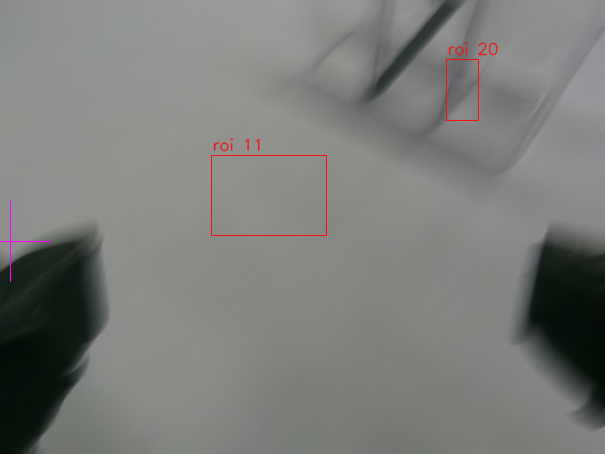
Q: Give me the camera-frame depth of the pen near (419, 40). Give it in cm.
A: Looks like 19.9 cm.
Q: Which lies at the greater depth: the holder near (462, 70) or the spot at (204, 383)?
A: That's the holder near (462, 70).
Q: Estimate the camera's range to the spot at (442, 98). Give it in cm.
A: I'd estimate 21.4 cm.
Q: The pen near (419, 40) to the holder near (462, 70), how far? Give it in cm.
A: About 2.4 cm.
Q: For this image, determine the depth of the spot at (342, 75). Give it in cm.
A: Roughly 24.7 cm.
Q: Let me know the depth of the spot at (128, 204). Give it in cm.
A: 21.6 cm, roughly.
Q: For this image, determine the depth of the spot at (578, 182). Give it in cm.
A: About 21.8 cm from the camera.
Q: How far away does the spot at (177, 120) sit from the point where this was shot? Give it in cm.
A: About 24.5 cm.
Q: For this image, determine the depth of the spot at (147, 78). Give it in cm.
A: Its depth is about 26.5 cm.
